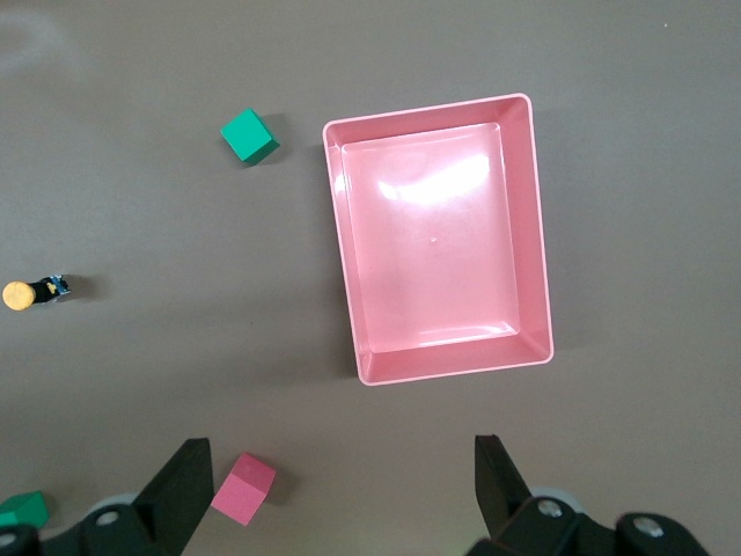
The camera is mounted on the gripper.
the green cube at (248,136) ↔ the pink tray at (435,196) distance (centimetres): 26
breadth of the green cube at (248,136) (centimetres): 5
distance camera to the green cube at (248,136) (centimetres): 57
